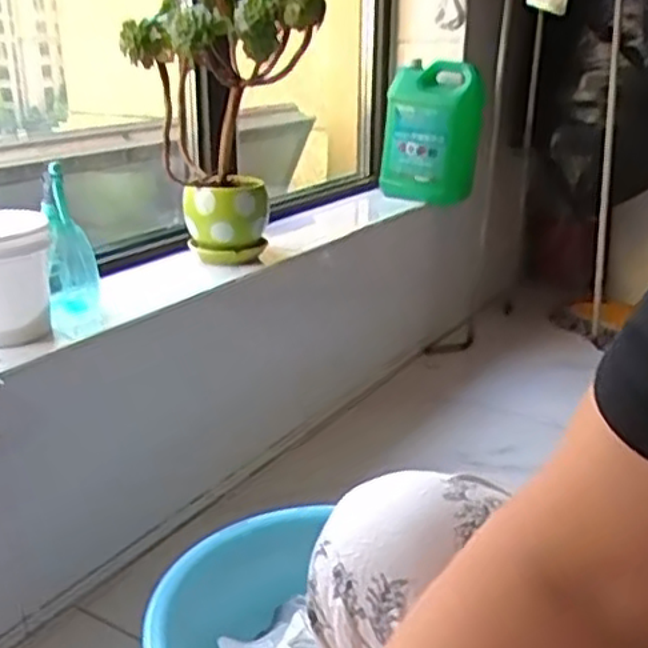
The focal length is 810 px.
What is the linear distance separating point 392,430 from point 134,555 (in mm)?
608

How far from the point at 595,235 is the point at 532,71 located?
0.370 m

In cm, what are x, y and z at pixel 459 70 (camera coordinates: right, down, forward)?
(25.5, -47.9, 155.1)

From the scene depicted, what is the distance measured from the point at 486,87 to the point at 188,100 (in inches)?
26.16

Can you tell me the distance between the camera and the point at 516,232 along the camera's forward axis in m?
1.923

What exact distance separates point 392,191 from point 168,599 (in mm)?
1075

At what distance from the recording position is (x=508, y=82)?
1626 millimetres

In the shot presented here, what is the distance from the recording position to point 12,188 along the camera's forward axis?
1.196 metres

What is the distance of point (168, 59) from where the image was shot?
1.064m

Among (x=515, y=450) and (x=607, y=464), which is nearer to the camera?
(x=607, y=464)

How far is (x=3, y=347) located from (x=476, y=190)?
3.616ft

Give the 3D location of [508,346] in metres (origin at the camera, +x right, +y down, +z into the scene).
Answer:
(0.395, 0.048, 1.737)

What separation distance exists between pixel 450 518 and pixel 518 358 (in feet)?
4.376

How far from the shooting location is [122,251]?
1.191 metres

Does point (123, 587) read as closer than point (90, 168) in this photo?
Yes

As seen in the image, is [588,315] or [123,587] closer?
[123,587]

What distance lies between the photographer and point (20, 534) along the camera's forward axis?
3.270 feet

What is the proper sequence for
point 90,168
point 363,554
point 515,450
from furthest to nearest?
point 515,450
point 90,168
point 363,554

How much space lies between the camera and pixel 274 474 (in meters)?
1.294

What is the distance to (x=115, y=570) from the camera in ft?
3.350

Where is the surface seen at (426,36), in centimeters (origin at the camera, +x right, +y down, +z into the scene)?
(19.2, -54.1, 154.7)

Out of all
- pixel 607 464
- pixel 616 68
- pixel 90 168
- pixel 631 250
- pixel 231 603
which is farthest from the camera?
pixel 631 250

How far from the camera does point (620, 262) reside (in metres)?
1.822
